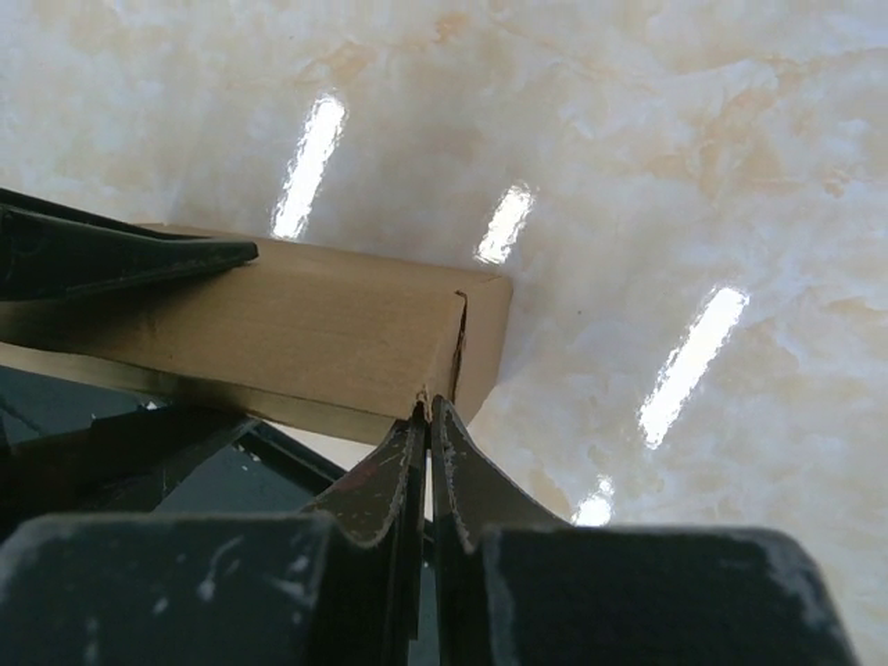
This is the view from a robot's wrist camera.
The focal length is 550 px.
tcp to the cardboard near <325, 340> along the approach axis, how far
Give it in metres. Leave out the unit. 0.012
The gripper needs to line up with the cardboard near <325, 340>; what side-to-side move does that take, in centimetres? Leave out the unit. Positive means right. -2.8
